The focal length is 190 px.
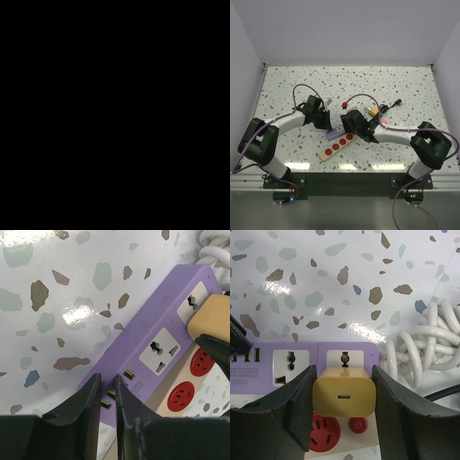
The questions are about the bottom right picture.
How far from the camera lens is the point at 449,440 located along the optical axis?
0.141ft

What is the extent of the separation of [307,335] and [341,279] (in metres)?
0.071

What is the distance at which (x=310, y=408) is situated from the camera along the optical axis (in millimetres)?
119

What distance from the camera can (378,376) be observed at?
0.121 m

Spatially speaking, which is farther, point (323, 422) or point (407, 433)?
point (323, 422)

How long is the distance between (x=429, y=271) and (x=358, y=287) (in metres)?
0.079

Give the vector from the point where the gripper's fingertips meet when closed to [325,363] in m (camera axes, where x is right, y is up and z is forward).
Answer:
(-0.017, 0.004, 0.019)

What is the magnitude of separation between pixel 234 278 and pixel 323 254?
0.102 m

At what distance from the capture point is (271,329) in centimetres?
20.4

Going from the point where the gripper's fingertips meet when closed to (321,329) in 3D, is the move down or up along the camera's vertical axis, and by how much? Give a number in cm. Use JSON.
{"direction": "up", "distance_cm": 3.7}

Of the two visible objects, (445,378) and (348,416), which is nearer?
(348,416)

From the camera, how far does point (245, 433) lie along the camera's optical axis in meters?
0.050

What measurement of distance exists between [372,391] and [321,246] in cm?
16.6

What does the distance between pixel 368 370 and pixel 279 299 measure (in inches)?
4.84

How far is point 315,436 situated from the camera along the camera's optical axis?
0.553 ft

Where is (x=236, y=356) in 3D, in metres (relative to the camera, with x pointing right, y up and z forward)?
(-0.101, -0.011, 0.173)

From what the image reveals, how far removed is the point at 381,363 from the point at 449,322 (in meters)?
0.068

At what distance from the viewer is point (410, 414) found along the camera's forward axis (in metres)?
0.058

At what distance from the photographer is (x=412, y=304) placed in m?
0.202

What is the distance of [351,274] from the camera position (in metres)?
0.204

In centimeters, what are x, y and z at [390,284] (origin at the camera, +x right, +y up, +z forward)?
(4.9, 6.5, 20.3)

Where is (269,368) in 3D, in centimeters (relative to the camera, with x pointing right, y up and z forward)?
(-6.9, -2.1, 17.2)

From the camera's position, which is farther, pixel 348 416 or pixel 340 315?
pixel 340 315

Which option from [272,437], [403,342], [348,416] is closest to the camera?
[272,437]

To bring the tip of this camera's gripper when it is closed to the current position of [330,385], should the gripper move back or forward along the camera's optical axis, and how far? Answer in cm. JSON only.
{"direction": "back", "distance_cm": 2.5}

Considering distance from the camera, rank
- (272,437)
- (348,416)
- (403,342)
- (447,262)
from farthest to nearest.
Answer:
(447,262)
(403,342)
(348,416)
(272,437)

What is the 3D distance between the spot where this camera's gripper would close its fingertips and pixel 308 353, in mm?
41
